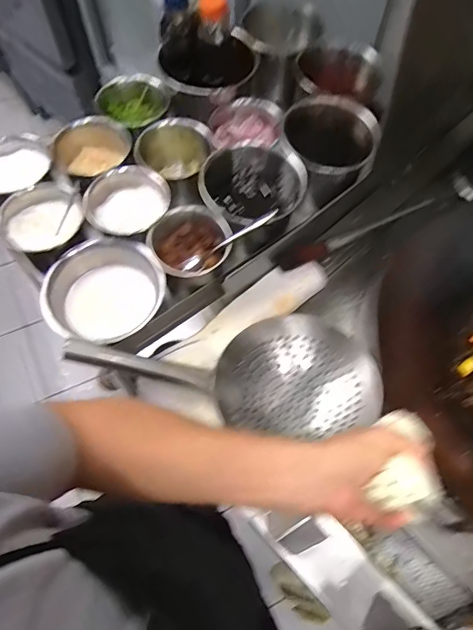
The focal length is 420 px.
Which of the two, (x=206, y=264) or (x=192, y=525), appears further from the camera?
(x=206, y=264)

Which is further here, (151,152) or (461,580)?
(151,152)

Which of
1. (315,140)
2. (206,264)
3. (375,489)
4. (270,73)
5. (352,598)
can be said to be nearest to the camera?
(375,489)

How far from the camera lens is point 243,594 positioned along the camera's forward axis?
51.6cm

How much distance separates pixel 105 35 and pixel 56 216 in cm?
88.1

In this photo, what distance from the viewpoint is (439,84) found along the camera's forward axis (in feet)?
2.611

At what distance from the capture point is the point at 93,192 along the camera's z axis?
689mm

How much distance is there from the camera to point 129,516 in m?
0.542

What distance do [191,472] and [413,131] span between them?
0.782 m

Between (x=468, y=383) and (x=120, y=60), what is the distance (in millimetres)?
1361

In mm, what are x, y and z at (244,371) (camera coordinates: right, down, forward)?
(12, 95, 642)

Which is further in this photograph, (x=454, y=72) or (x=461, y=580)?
(x=454, y=72)

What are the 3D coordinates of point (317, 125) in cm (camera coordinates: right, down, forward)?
(12.8, -28.8, 72.0)

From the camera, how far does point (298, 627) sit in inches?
42.90

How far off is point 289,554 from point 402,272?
38.6 centimetres

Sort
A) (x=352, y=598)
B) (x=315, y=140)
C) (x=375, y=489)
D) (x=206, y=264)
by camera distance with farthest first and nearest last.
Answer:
(x=315, y=140) → (x=206, y=264) → (x=352, y=598) → (x=375, y=489)

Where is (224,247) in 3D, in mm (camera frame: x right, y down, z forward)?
(-18, -91, 644)

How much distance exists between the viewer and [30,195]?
672 millimetres

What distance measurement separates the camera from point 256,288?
0.687m

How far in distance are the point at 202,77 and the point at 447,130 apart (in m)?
0.482

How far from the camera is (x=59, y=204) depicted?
0.688 meters

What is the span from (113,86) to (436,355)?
0.678 m

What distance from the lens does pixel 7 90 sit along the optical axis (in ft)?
6.225
